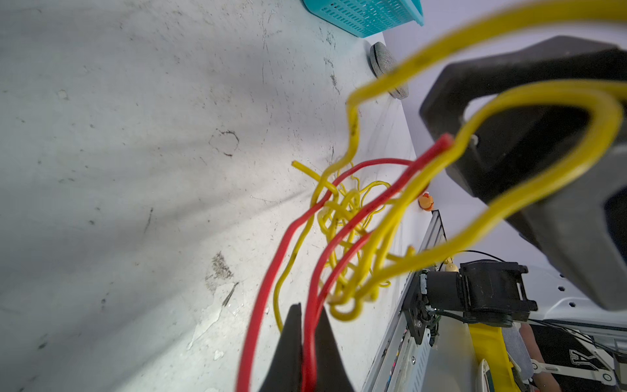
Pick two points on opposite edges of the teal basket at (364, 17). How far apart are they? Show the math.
Physical span ≈ 16.0 cm
Opposite edges: (322, 18), (423, 18)
Apparent span = 423 - 322 = 101 px
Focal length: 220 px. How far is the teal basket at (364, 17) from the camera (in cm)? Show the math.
Depth = focal length × physical span / apparent span = 220 × 16.0 / 101 = 34.9 cm
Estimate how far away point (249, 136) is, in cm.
18.5
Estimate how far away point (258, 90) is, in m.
0.20
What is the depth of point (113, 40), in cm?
12.5
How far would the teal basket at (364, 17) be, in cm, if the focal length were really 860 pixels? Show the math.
Depth = focal length × physical span / apparent span = 860 × 16.0 / 101 = 136.2 cm
